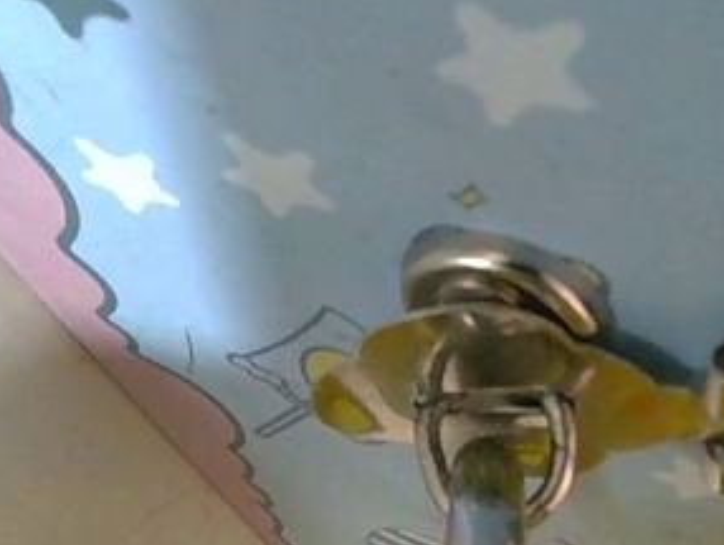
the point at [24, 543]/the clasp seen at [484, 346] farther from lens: the point at [24, 543]
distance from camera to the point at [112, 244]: 7.5 cm
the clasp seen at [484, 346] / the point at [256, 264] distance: 1.8 cm
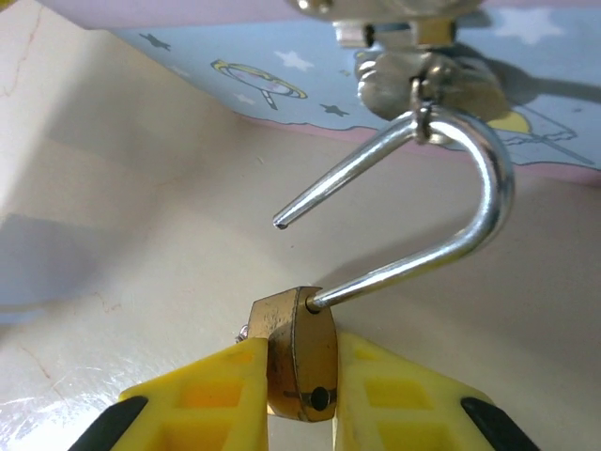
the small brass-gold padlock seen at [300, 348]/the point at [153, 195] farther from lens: the point at [153, 195]
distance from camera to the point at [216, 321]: 12.7 cm
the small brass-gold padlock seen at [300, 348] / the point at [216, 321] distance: 5.3 cm
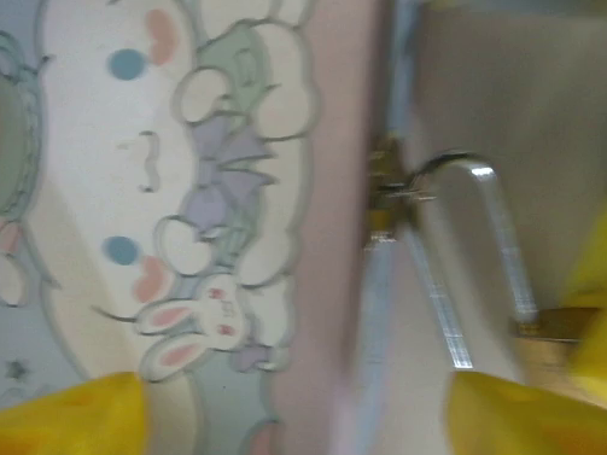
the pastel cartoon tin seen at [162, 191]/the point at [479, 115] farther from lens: the point at [479, 115]
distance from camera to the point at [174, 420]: 9.1 cm
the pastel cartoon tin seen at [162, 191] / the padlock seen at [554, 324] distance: 10.8 cm
